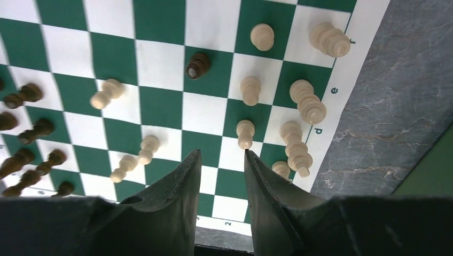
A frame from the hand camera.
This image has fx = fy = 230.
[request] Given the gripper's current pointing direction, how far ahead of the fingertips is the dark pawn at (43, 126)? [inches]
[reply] 2 inches
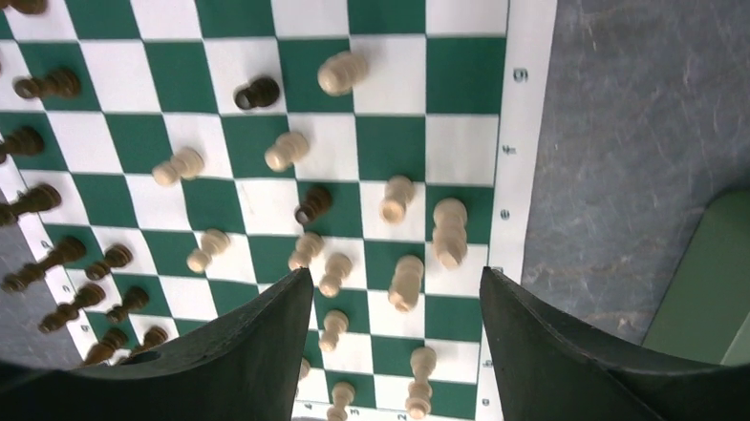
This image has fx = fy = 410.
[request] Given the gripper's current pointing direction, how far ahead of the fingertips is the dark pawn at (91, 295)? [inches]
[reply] 3 inches
